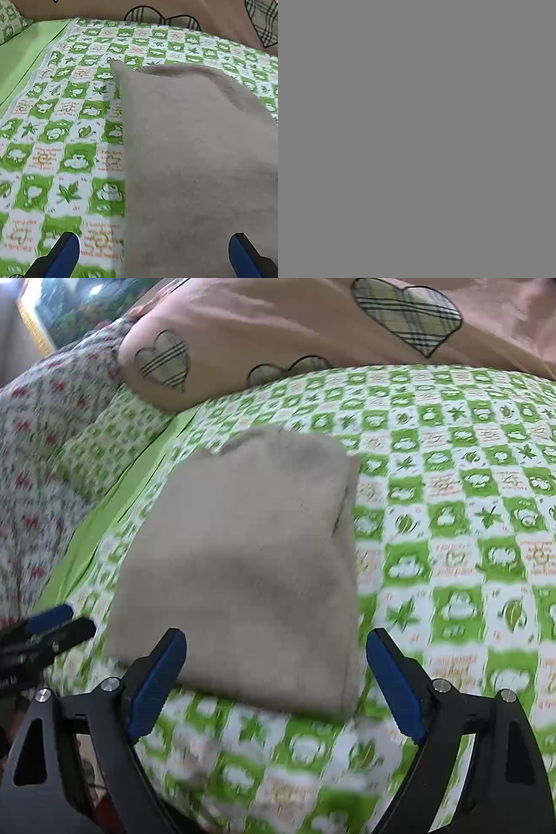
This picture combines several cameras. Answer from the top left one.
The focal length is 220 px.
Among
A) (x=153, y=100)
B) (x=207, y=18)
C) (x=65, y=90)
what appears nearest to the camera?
(x=153, y=100)

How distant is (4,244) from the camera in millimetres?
167

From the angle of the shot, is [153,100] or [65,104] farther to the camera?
[65,104]

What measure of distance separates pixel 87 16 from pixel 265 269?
646 mm

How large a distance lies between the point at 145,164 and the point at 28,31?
565mm

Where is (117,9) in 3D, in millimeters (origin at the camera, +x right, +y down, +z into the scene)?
(-61, -349, 520)

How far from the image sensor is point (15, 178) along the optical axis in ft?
0.728

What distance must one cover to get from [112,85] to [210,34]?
35.6cm

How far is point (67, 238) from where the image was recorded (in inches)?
4.19

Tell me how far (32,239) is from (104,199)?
0.082 m

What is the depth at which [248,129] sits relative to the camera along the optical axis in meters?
0.237

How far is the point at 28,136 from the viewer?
0.891ft

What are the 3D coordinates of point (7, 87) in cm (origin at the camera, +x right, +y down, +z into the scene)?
(-24.3, -10.4, 35.5)

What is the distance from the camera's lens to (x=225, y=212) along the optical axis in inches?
6.46

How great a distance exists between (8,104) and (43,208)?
21.5 centimetres

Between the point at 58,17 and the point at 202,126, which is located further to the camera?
the point at 58,17

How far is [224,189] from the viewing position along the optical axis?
0.174m

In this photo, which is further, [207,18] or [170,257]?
[207,18]

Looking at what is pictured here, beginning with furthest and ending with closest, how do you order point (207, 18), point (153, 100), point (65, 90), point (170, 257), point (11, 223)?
point (207, 18) → point (65, 90) → point (153, 100) → point (11, 223) → point (170, 257)

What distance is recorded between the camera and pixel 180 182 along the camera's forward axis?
0.168 meters

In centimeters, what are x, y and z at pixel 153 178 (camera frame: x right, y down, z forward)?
(1.1, 3.1, 16.9)

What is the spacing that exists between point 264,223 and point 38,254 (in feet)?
0.685

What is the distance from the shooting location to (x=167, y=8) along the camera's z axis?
50.6 cm
